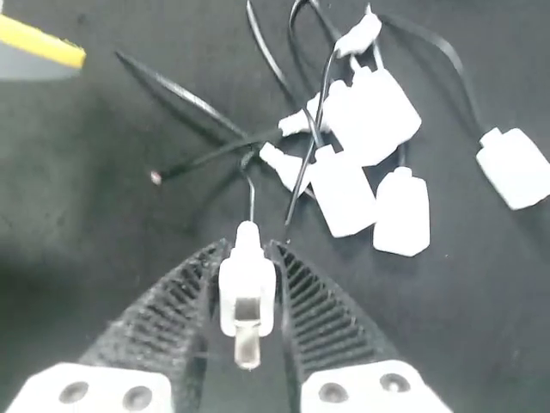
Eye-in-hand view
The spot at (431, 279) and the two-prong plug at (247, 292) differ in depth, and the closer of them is the two-prong plug at (247, 292).
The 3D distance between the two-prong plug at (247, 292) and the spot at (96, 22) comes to 0.267 m.
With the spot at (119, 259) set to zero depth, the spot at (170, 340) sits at -0.157 m.
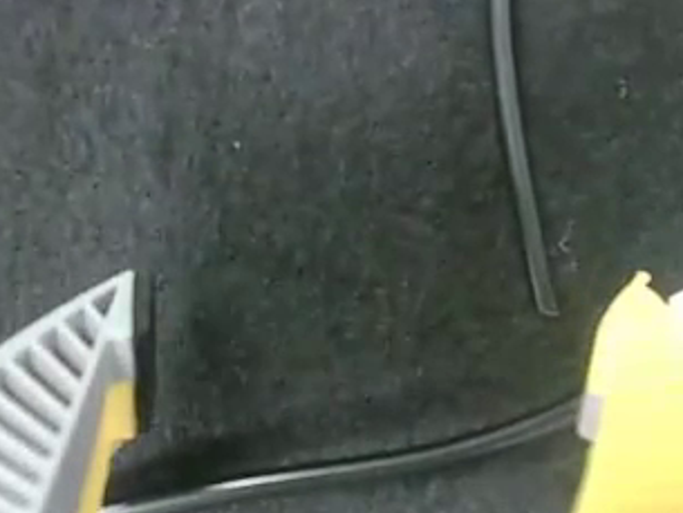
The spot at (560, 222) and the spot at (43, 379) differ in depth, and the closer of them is the spot at (43, 379).
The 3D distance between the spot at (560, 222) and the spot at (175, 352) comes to 0.056 m.
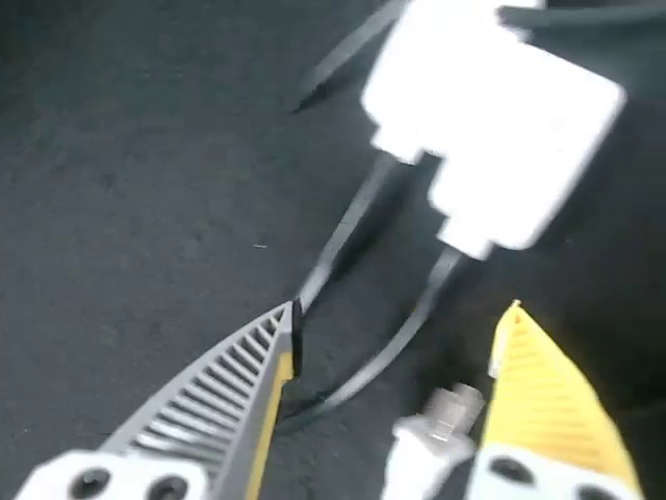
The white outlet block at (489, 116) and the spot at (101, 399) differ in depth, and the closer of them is the white outlet block at (489, 116).
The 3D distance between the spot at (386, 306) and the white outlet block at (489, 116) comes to 0.062 m.
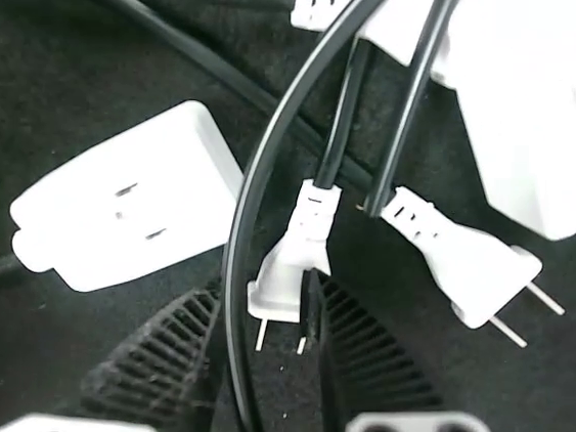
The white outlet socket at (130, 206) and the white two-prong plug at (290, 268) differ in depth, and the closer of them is the white outlet socket.
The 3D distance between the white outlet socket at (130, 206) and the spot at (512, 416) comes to 0.140 m.
